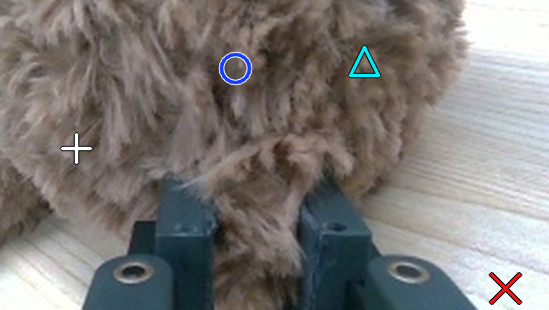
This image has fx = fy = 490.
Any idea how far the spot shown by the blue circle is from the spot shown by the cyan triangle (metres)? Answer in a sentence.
The distance separating the spot shown by the blue circle and the spot shown by the cyan triangle is roughly 0.022 m.
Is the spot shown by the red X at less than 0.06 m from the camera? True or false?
False
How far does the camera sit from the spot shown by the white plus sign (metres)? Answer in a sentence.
The distance between the lens and the spot shown by the white plus sign is 0.081 m.
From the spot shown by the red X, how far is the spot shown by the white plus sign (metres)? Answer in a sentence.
A string stretched from the spot shown by the red X to the spot shown by the white plus sign would measure 0.101 m.
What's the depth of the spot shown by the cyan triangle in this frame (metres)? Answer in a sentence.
From the look of it, the spot shown by the cyan triangle is 0.085 m from the camera.
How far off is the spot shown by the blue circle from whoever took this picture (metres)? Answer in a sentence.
From the look of it, the spot shown by the blue circle is 0.078 m from the camera.
